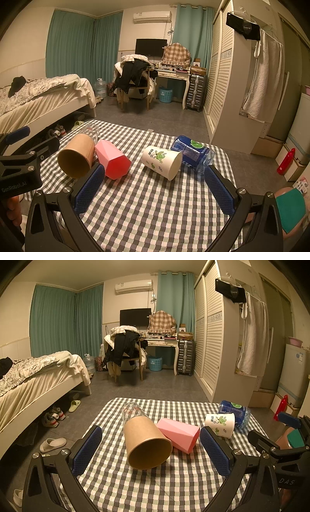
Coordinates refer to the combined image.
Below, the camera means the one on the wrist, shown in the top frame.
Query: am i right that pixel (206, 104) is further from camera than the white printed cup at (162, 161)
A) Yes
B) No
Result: A
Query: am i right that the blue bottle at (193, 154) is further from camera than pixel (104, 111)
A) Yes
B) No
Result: B
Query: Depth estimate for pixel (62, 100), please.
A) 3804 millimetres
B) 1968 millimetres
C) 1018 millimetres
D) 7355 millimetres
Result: C
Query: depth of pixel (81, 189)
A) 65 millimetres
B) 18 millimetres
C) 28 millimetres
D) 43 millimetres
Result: A
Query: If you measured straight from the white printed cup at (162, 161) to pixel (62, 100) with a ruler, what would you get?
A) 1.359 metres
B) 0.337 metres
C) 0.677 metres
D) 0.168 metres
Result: A
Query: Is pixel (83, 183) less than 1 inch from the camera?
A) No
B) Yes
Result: A
